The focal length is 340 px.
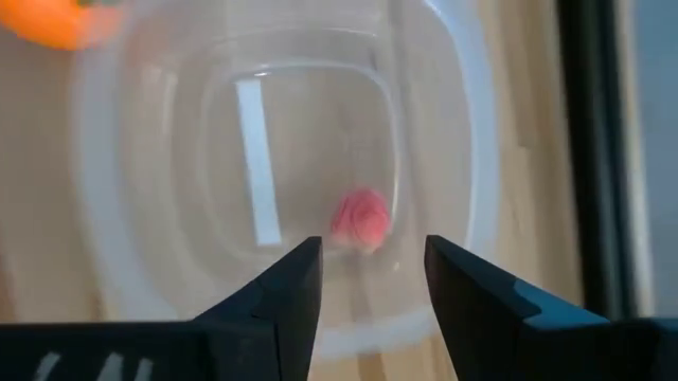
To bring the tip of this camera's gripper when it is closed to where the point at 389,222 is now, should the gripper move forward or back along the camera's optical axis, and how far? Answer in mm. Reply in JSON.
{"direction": "forward", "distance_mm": 89}

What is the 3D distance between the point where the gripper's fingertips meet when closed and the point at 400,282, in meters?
0.101

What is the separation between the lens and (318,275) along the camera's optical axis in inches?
3.70

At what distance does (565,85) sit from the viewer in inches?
7.81

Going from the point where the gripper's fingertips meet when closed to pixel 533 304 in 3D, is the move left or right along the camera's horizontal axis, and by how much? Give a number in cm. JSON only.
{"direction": "right", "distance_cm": 2.4}

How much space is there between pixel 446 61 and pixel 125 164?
18.5cm

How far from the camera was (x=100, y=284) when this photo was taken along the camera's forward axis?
189 millimetres

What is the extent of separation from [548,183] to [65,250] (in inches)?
10.85

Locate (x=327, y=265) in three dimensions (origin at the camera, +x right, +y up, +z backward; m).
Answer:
(-0.011, -0.041, -0.198)

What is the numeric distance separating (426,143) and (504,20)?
0.270 ft

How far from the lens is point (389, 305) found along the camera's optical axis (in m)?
0.203

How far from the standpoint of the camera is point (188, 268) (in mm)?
193

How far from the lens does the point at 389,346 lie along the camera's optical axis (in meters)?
0.205

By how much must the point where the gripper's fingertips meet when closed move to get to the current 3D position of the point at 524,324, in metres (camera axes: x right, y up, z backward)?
(0.019, -0.003, 0.052)

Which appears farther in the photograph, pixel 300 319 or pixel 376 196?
pixel 376 196

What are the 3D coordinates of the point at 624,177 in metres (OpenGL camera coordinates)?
(0.154, 0.009, -0.191)

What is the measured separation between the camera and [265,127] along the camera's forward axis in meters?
0.189

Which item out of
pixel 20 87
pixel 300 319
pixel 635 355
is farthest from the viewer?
pixel 20 87

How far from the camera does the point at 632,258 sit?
19.4cm

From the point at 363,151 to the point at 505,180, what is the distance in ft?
0.279

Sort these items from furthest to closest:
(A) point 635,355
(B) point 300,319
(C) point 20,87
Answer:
(C) point 20,87, (B) point 300,319, (A) point 635,355

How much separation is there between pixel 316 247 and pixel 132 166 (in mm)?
142

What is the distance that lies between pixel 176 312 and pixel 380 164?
14.3 centimetres

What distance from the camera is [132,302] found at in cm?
19.2

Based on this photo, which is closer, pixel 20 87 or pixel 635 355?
pixel 635 355

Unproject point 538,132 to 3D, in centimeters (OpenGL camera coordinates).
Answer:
(11.2, 3.6, -20.1)
